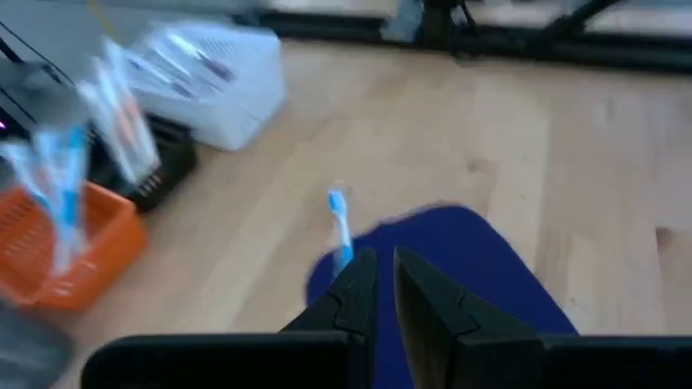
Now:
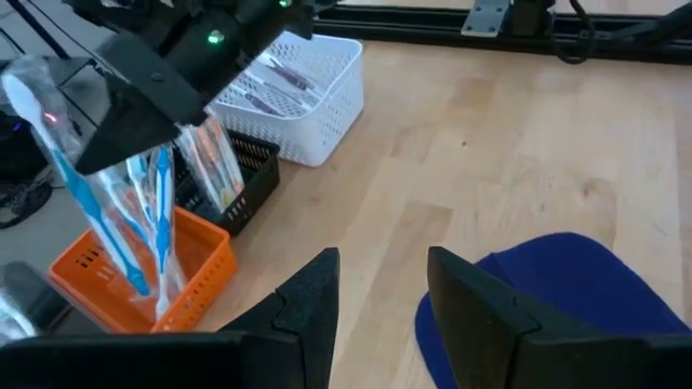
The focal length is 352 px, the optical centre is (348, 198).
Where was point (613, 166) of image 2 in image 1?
[496, 151]
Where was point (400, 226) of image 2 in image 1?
[304, 202]
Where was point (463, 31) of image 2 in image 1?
[382, 34]
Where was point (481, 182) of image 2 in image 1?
[382, 164]
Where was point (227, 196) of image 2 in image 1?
[140, 171]
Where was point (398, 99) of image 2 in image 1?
[320, 94]
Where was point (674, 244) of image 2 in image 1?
[535, 213]
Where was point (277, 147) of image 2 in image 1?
[192, 129]
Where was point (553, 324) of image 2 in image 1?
on the gripper
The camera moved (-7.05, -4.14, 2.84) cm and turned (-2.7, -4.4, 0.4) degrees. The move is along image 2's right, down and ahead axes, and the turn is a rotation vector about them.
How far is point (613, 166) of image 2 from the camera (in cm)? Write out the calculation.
Match in image 1: (496, 151)
Lens distortion: small
Corrected for the turn = (496, 151) rotated by (2.7, 4.4, -0.4) degrees = (530, 131)
Parallax in x = 530 - 613 = -83 px
Pixels from centre = 530 - 348 = 182 px
Depth = (focal length * move right - pixels from centre * move ahead) / parallax = (352 * (-7.05) - 182 * 2.84) / (-83) = (-2481.6 - 516.88) / (-83) = -2998.48 / (-83) = 36.1 cm
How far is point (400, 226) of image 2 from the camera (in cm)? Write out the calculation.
Match in image 1: (304, 202)
Lens distortion: small
Corrected for the turn = (304, 202) rotated by (2.7, 4.4, -0.4) degrees = (331, 186)
Parallax in x = 331 - 400 = -69 px
Pixels from centre = 331 - 348 = -17 px
Depth = (focal length * move right - pixels from centre * move ahead) / parallax = (352 * (-7.05) - (-17) * 2.84) / (-69) = (-2481.6 - (-48.28)) / (-69) = -2433.32 / (-69) = 35.3 cm
